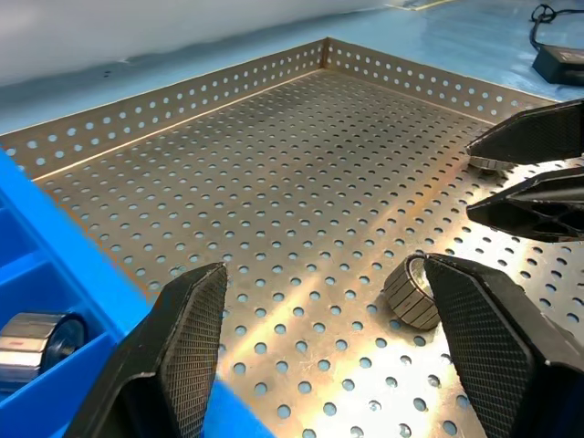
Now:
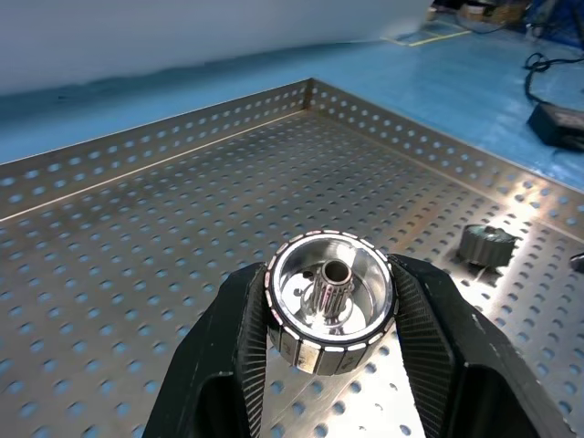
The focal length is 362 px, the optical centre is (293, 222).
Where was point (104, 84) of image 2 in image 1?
[139, 61]
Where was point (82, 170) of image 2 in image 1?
[143, 118]
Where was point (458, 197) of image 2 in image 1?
[467, 126]
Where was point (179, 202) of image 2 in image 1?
[225, 141]
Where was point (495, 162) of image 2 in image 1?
[499, 92]
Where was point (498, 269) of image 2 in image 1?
[504, 174]
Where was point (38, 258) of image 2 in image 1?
[121, 184]
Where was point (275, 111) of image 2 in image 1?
[296, 70]
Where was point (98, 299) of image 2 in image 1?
[175, 207]
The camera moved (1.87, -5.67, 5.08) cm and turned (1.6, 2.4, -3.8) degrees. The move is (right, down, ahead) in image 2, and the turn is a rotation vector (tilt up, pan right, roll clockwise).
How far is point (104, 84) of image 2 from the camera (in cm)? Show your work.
Match in image 1: (139, 61)
Lens distortion: small
With the camera's turn undone = (139, 61) rotated by (-1.6, -2.4, 3.8) degrees = (134, 60)
Parallax in x = 134 - 104 = 30 px
Pixels from centre = 134 - 293 = -159 px
Depth = (focal length * move right - pixels from centre * move ahead) / parallax = (362 * 1.87 - (-159) * 5.08) / 30 = (676.94 - (-807.72)) / 30 = 1484.66 / 30 = 49.5 cm
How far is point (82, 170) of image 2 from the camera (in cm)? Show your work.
Match in image 1: (143, 118)
Lens distortion: small
With the camera's turn undone = (143, 118) rotated by (-1.6, -2.4, 3.8) degrees = (133, 117)
Parallax in y = 117 - 170 = -53 px
Pixels from centre = 117 - 222 = -105 px
Depth = (focal length * move down - pixels from centre * move ahead) / parallax = (362 * (-5.67) - (-105) * 5.08) / (-53) = (-2052.54 - (-533.4)) / (-53) = -1519.14 / (-53) = 28.7 cm
